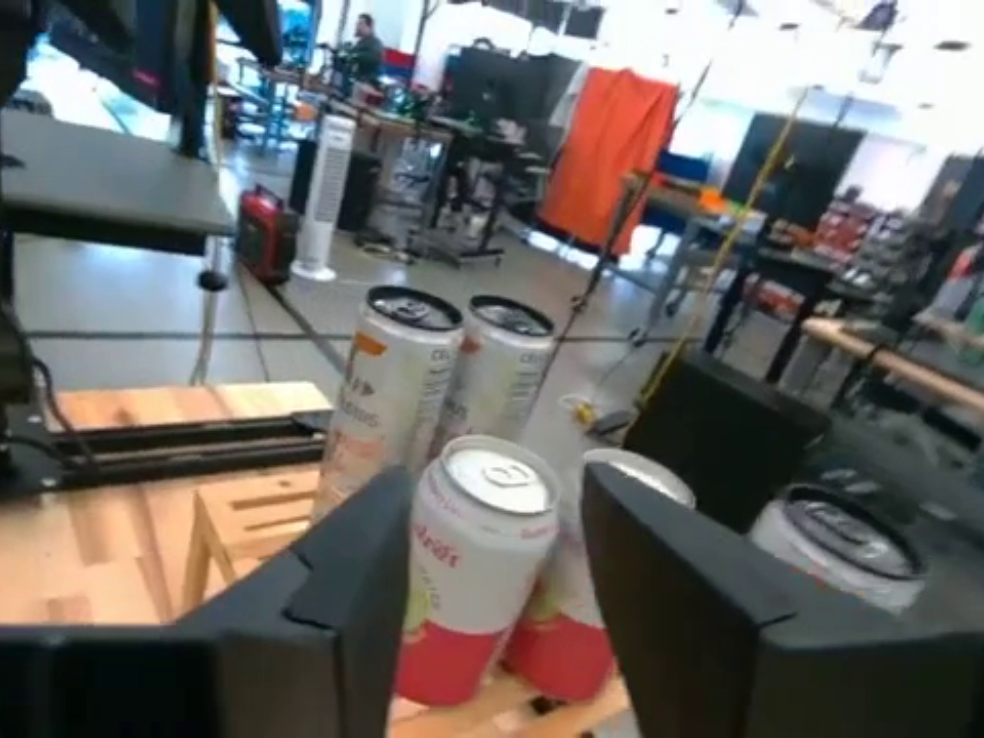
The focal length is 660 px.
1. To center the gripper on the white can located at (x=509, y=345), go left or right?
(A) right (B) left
A
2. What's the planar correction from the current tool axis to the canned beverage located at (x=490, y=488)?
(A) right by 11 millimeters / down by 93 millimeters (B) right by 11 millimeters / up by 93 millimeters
A
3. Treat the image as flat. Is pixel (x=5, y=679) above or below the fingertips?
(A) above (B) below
B
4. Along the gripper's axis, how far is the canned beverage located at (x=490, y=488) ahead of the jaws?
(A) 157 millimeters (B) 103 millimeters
A
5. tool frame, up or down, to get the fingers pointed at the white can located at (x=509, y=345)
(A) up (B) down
B
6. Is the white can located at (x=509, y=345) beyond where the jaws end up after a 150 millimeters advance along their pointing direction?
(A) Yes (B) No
A
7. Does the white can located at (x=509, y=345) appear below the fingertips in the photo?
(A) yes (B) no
B
